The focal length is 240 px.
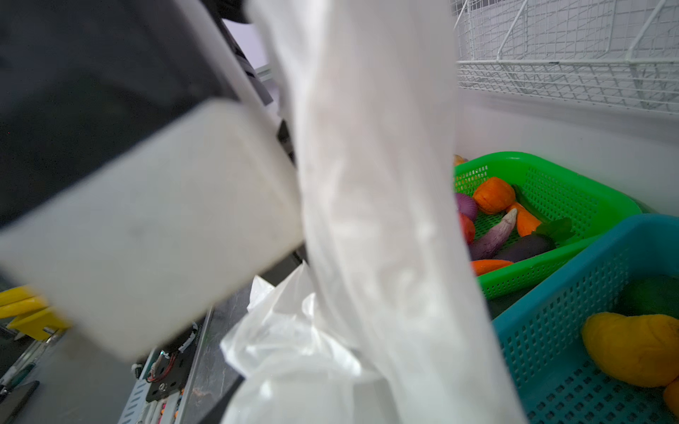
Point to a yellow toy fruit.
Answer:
(639, 352)

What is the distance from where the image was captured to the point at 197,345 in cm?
49.1

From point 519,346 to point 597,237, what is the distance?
16.5 centimetres

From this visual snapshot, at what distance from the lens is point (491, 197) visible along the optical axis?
0.465m

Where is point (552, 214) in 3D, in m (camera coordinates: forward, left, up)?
(0.427, -0.376, -0.017)

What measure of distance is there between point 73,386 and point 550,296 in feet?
2.906

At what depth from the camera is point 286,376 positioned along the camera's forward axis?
6.6 centimetres

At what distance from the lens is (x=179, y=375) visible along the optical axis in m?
0.447

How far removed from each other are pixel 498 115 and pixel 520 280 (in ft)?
1.119

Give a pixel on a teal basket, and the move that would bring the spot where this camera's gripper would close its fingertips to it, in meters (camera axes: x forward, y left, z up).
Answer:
(588, 293), offset (0.186, -0.290, -0.049)

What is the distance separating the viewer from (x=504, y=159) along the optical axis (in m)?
0.489

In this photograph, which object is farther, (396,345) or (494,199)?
(494,199)

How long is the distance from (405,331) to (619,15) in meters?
0.438

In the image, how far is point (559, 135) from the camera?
405 mm

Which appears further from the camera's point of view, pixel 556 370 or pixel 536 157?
pixel 536 157

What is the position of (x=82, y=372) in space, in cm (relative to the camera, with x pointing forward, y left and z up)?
(53.4, 58.6, -35.4)

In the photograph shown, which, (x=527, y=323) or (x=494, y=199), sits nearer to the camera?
(x=527, y=323)

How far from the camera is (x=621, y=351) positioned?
0.242m

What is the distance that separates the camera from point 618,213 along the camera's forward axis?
0.325 metres
